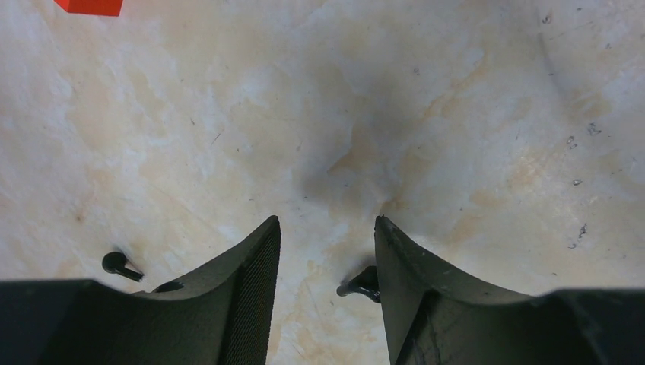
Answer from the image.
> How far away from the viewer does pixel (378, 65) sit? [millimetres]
roughly 127 millimetres
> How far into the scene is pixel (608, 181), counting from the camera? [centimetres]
roughly 11.2 centimetres
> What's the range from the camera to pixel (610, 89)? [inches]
roughly 4.0 inches
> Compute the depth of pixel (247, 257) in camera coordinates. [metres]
roughly 0.095 metres
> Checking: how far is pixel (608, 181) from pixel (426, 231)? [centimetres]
roughly 6.6 centimetres
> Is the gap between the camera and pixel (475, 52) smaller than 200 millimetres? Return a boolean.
true
